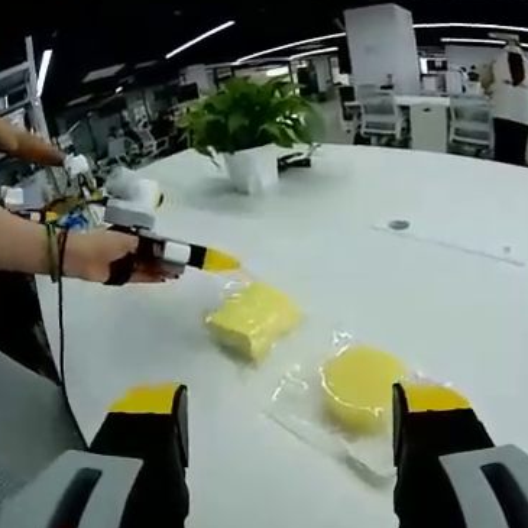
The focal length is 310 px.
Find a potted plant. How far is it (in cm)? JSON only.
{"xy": [245, 122], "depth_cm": 70.5}
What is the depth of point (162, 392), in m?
0.093
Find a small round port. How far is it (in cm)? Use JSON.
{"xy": [399, 223], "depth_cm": 56.2}
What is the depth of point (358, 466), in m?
0.212
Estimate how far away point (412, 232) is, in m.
0.526
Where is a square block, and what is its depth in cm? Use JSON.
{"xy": [252, 317], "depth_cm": 34.6}
